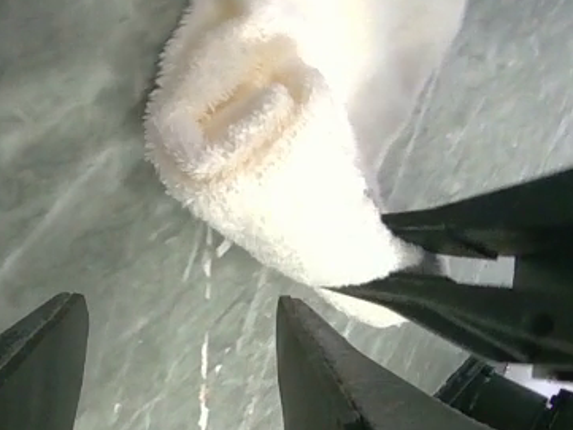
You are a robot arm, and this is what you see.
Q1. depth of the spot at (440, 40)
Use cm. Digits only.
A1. 32

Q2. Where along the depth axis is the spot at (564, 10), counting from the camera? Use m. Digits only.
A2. 0.52

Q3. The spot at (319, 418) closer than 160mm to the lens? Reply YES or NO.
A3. YES

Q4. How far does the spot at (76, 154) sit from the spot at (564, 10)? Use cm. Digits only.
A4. 44

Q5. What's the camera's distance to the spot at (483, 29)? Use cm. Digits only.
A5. 41

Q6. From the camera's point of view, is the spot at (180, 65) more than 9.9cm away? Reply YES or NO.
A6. YES

